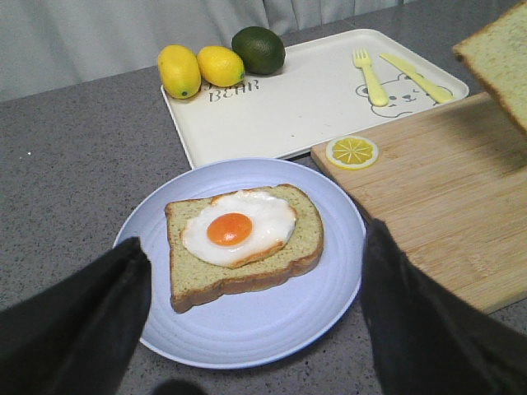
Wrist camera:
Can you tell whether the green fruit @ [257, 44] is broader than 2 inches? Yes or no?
yes
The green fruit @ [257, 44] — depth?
23 inches
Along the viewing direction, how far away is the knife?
21 inches
